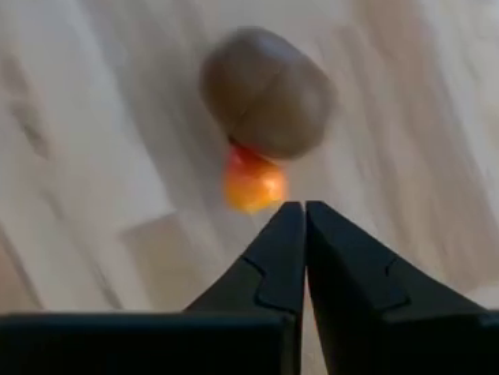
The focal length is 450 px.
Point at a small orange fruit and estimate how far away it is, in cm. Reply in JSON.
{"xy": [255, 183], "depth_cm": 21.3}
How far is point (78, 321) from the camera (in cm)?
3.5
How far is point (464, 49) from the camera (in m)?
0.24
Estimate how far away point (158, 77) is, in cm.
23.4
